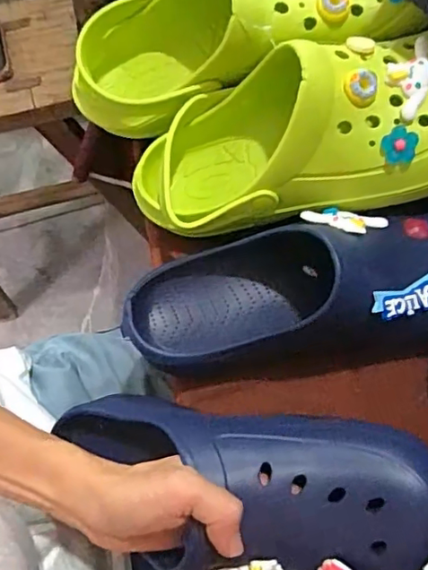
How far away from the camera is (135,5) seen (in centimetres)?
46.8

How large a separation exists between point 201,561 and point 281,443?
85 millimetres

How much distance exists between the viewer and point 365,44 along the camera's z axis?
388 millimetres

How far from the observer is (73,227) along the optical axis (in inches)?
48.35

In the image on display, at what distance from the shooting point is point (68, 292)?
47.10 inches

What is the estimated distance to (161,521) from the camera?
0.298 meters

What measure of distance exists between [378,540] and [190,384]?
185mm

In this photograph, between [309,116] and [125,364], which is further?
[125,364]

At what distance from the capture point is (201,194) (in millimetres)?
475

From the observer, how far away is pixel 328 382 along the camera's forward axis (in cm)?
43.3

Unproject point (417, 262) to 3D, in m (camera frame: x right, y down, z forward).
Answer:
(0.146, -0.016, 0.384)

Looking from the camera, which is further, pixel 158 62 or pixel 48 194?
pixel 48 194

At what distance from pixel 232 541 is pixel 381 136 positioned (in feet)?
0.904

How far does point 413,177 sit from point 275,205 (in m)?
0.101

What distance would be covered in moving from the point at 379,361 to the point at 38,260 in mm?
954

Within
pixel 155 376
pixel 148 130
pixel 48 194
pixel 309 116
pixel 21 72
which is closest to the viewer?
pixel 309 116

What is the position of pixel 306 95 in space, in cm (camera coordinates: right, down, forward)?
(6.2, -12.5, 36.8)

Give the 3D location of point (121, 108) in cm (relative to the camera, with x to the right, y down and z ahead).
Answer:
(-7.0, -13.8, 45.6)

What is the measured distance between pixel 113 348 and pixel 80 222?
713 millimetres

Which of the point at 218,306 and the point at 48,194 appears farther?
the point at 48,194

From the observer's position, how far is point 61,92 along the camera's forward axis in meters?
0.716

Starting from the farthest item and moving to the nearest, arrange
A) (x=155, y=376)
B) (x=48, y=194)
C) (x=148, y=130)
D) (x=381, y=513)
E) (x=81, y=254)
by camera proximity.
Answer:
(x=81, y=254), (x=48, y=194), (x=155, y=376), (x=148, y=130), (x=381, y=513)

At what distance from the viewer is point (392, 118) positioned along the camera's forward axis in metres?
0.377
